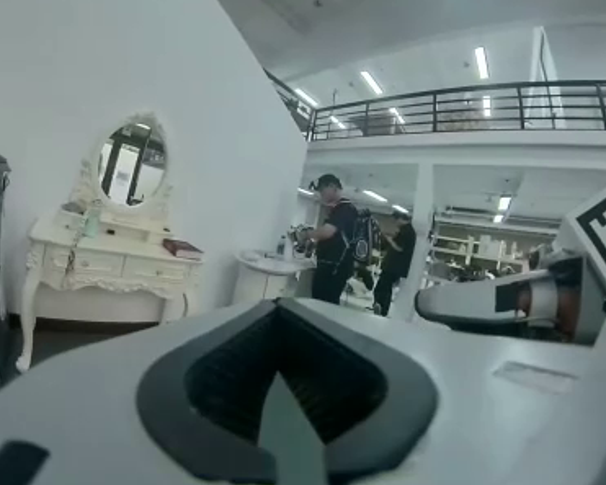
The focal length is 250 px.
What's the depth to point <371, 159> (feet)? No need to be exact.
13
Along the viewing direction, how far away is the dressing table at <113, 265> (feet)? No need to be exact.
4
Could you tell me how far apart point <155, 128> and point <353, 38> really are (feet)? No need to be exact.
17
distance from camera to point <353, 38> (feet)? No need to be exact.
14
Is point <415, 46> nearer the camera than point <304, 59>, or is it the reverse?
point <415, 46>
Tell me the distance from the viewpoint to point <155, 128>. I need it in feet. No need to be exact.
4
